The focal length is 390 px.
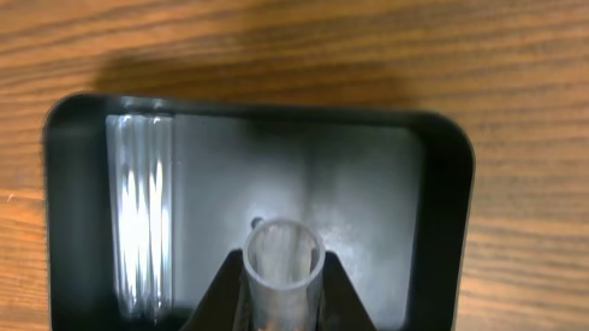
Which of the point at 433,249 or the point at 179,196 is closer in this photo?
the point at 433,249

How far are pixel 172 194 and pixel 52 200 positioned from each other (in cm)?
5.7

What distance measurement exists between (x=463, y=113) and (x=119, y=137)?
179 millimetres

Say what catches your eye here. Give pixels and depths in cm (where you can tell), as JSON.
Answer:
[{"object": "stored tube", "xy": [141, 222], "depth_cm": 21.6}, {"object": "test tube", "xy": [284, 260]}, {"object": "black tray", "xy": [447, 232], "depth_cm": 17.9}]

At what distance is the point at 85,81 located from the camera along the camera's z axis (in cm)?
21.2

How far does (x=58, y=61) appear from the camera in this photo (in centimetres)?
21.3

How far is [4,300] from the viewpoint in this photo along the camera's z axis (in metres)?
0.236

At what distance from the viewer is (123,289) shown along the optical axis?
0.725ft

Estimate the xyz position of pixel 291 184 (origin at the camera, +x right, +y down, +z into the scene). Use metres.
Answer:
(-0.002, 0.010, 0.208)

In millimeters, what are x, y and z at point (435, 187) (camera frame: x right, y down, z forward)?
(68, 10, 193)

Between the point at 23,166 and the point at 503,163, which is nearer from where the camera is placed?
the point at 503,163

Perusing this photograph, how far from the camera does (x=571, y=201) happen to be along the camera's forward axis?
0.200 meters

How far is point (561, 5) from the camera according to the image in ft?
0.615

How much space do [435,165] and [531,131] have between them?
0.052 metres

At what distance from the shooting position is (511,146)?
199mm

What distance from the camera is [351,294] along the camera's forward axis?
80 millimetres

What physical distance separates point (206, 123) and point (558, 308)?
0.207 meters
